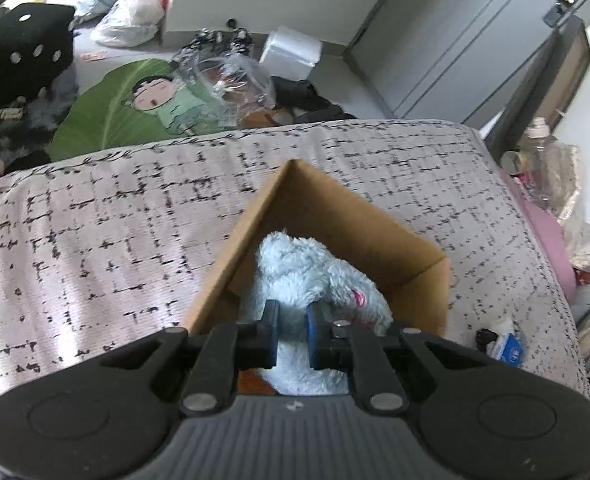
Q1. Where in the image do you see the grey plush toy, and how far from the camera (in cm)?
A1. (297, 263), 15.1 cm

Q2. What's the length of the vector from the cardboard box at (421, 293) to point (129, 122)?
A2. 86.6 cm.

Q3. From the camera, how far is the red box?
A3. I can't answer that: there isn't a red box in the photo.

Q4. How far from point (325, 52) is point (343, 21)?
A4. 18.7 cm.

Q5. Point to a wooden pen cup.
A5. I'd need a view that shows the wooden pen cup, and this one doesn't.

